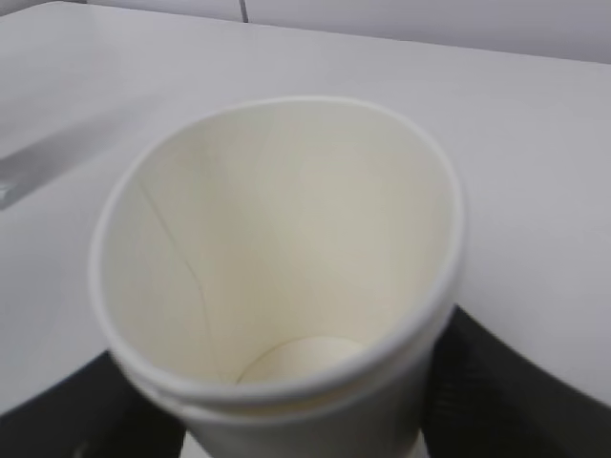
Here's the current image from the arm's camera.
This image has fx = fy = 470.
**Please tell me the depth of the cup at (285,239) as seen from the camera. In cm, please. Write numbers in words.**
thirteen centimetres

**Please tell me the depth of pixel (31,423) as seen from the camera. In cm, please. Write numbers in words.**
seven centimetres

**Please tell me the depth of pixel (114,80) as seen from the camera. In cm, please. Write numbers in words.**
forty centimetres

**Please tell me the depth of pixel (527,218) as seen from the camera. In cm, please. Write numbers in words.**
twenty centimetres

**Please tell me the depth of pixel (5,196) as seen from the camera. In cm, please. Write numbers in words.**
twenty-seven centimetres

